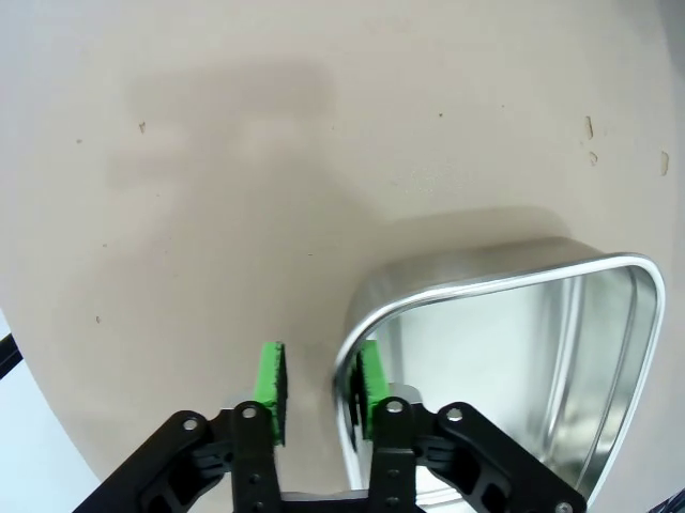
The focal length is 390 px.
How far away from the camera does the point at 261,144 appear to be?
0.461ft

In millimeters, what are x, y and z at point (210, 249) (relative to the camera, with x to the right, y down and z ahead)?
(-54, -5, 154)

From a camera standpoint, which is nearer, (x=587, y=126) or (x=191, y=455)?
(x=191, y=455)

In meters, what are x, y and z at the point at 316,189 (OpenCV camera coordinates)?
(-0.010, -0.028, 0.147)

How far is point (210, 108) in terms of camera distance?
0.135m

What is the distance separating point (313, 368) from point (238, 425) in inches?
3.24

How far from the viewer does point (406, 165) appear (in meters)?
0.146

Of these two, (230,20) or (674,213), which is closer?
(230,20)

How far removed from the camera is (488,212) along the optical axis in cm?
15.3

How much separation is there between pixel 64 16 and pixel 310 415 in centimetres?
22.6

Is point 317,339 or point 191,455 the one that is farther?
point 317,339

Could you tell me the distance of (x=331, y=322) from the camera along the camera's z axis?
0.167 meters

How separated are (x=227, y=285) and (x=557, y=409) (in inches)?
7.36

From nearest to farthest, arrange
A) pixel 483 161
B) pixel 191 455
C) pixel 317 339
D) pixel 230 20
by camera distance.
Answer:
pixel 191 455 → pixel 230 20 → pixel 483 161 → pixel 317 339

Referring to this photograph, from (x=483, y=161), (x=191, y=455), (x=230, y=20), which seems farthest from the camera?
(x=483, y=161)

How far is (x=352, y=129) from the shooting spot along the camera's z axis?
0.140 meters

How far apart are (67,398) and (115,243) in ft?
0.372

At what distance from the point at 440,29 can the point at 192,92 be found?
0.323 feet

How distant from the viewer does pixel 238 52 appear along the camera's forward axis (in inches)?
5.04

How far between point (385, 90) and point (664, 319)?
21.3 cm

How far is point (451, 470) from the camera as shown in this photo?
0.313 ft

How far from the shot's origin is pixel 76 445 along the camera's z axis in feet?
0.638

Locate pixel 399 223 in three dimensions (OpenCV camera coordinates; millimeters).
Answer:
(23, -15, 153)
